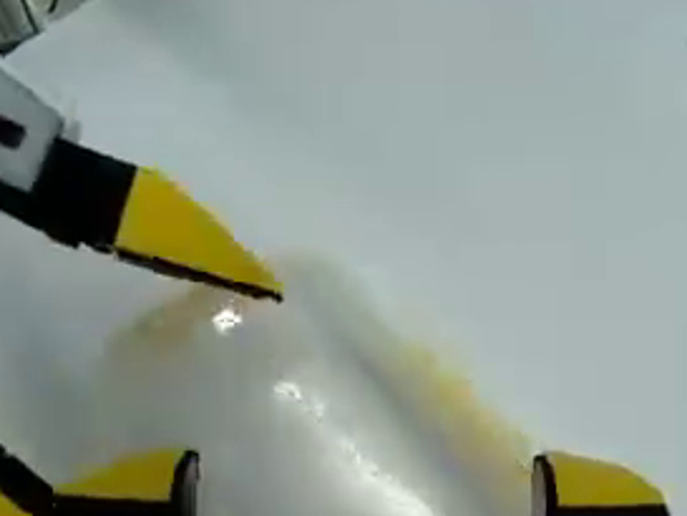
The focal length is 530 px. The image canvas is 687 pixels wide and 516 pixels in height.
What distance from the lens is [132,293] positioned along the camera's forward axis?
0.270 metres

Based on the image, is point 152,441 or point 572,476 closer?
point 572,476

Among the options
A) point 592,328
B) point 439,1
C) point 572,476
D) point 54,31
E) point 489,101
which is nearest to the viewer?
point 572,476

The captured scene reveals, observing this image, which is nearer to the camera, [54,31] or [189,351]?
[189,351]

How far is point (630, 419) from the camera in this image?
7.89 inches

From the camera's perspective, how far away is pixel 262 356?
24.3 centimetres

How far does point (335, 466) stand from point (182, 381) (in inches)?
3.28

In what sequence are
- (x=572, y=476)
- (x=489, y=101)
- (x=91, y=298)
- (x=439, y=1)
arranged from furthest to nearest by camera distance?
(x=439, y=1), (x=489, y=101), (x=91, y=298), (x=572, y=476)

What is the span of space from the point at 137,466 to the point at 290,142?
0.246m

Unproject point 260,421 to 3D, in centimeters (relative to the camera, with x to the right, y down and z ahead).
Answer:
(-3.7, 7.3, 22.7)

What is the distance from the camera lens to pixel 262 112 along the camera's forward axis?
0.330m

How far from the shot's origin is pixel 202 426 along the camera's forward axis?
0.228 metres

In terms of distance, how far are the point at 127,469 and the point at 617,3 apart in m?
0.447

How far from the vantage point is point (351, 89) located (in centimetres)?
33.1

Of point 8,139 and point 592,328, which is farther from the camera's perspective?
point 592,328

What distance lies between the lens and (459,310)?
241mm

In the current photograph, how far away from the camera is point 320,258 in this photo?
267 millimetres

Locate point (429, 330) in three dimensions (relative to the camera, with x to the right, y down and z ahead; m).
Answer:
(0.039, 0.034, 0.238)

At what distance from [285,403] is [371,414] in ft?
0.125

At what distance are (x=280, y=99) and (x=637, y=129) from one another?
0.757 feet

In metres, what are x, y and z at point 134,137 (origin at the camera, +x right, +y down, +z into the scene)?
(-0.144, -0.080, 0.336)

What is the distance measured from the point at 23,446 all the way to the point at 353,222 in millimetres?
215

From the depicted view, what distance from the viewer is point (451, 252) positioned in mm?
258
